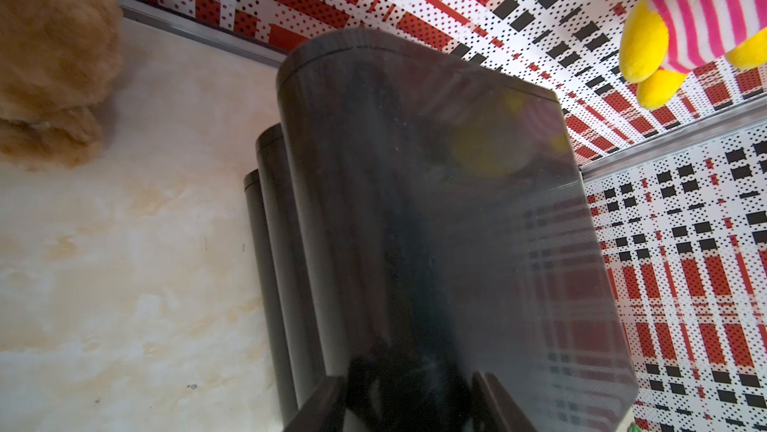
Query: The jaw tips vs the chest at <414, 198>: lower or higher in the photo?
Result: The jaw tips are lower in the photo.
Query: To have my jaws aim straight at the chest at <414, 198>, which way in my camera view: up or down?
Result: Up in the wrist-cam view.
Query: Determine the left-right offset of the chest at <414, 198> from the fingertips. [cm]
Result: I'd say 0.4 centimeters to the right.
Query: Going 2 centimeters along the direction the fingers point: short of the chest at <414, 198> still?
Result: Yes.
